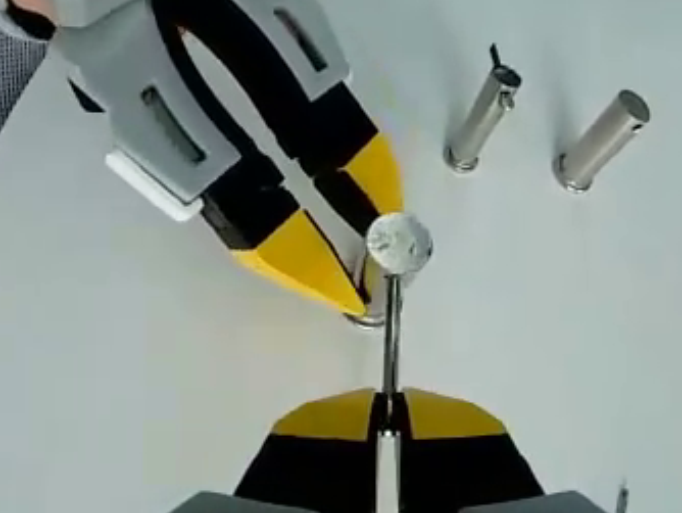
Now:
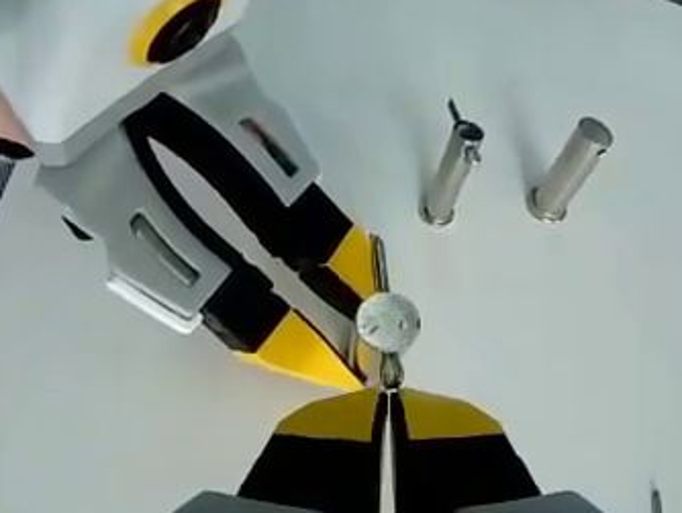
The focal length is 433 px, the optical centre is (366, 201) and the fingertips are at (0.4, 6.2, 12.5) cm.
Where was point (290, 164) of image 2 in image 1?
[320, 60]
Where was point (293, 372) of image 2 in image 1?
[293, 281]
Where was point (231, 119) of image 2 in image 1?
[264, 6]
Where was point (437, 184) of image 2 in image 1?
[466, 130]
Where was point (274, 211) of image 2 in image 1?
[296, 105]
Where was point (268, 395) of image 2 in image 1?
[264, 306]
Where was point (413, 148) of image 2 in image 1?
[447, 91]
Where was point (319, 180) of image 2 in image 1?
[348, 81]
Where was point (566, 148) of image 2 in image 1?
[602, 116]
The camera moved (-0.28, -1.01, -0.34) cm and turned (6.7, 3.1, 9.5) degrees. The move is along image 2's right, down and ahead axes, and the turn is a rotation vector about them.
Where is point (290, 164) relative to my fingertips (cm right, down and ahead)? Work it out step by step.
Match in image 1: (320, 60)
Lens distortion: too large to triangulate
Depth by eye ≈ 15.1 cm
Right of the camera = (x − centre x) × depth / focal length = (290 − 366) × 15.1 / 433 = -2.7 cm
Down from the camera = (y − centre y) × depth / focal length = (164 − 201) × 15.1 / 433 = -1.3 cm
Offset = (right, down, depth) − fingertips = (-2.7, -1.3, 15.1) − (0.4, 6.2, 12.5) = (-3.1, -7.5, 2.6) cm
Between the fingers? no
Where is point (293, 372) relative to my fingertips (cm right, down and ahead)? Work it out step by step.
Match in image 1: (293, 281)
Lens distortion: too large to triangulate
Depth by eye ≈ 13.2 cm
Right of the camera ≈ -2.4 cm
Down from the camera ≈ 5.6 cm
Offset = (right, down, depth) − fingertips = (-2.4, 5.6, 13.2) − (0.4, 6.2, 12.5) = (-2.8, -0.6, 0.7) cm
Between the fingers? maybe
